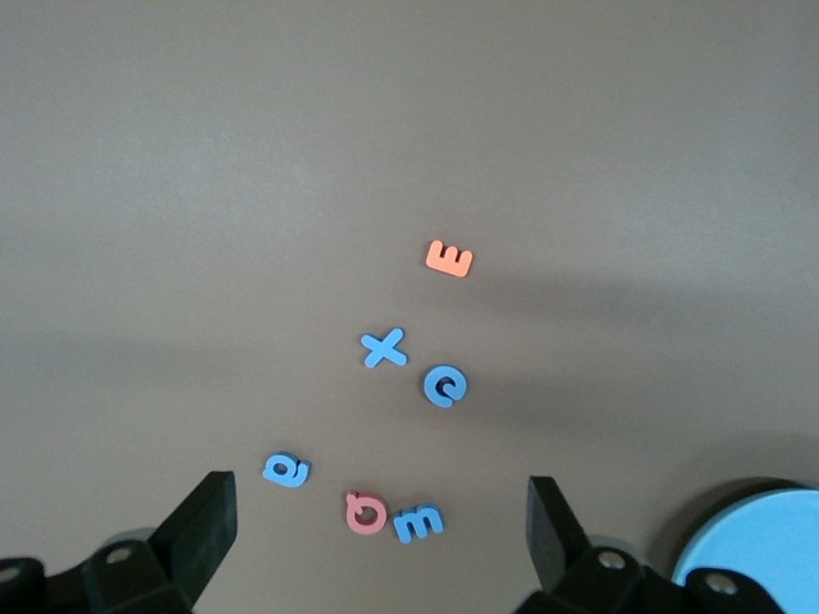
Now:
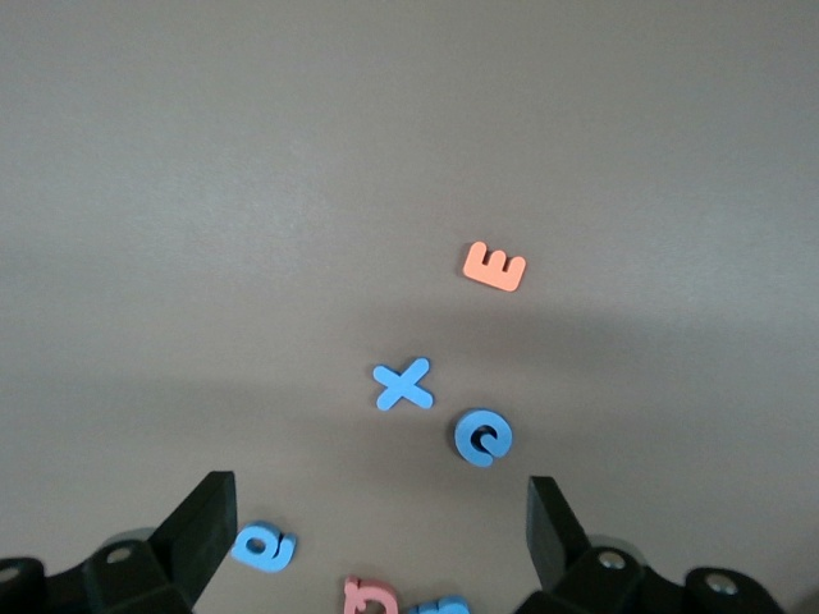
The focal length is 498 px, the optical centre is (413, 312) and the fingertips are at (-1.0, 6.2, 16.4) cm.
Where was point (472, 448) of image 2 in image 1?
[437, 394]
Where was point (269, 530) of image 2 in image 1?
[289, 457]
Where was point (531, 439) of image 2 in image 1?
[482, 386]
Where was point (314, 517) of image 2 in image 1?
[322, 447]
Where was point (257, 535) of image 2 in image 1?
[281, 461]
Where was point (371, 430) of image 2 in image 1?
[361, 382]
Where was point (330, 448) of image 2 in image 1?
[331, 396]
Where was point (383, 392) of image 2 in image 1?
[369, 354]
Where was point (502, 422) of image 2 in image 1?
[459, 374]
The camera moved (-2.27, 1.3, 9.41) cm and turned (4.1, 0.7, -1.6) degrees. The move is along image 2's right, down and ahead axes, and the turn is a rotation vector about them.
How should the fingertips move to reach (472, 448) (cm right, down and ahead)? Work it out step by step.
Same point in image 1: (437, 394)
Lens distortion: small
Corrected for the turn = (437, 394) rotated by (-4.1, -0.7, 1.6) degrees = (428, 432)
Parallax in x = 428 - 472 = -44 px
Pixels from centre = 428 - 413 = 15 px
Depth = (focal length × move right - pixels from centre × move ahead) / parallax = (498 × (-2.27) - 15 × 9.41) / (-44) = (-1130.46 - 141.15) / (-44) = -1271.61 / (-44) = 28.9 cm
Right of the camera = (x - centre x) × depth / focal length = (472 - 413) × 28.9 / 498 = 3.4 cm
Down from the camera = (y - centre y) × depth / focal length = (448 - 312) × 28.9 / 498 = 7.9 cm
Offset = (right, down, depth) - fingertips = (3.4, 7.9, 28.9) - (-1.0, 6.2, 16.4) = (4.4, 1.7, 12.5) cm
Between the fingers? no
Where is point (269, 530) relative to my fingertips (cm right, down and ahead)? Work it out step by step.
Same point in image 1: (289, 457)
Lens distortion: small
Corrected for the turn = (289, 457) rotated by (-4.1, -0.7, 1.6) degrees = (275, 493)
Parallax in y = 493 - 530 = -37 px
Pixels from centre = 493 - 312 = 181 px
Depth = (focal length × move down - pixels from centre × move ahead) / parallax = (498 × 1.3 - 181 × 9.41) / (-37) = (647.4 - 1703.21) / (-37) = -1055.81 / (-37) = 28.5 cm
Right of the camera = (x - centre x) × depth / focal length = (269 - 413) × 28.5 / 498 = -8.2 cm
Down from the camera = (y - centre y) × depth / focal length = (530 - 312) × 28.5 / 498 = 12.5 cm
Offset = (right, down, depth) - fingertips = (-8.2, 12.5, 28.5) - (-1.0, 6.2, 16.4) = (-7.2, 6.3, 12.1) cm
Between the fingers? no
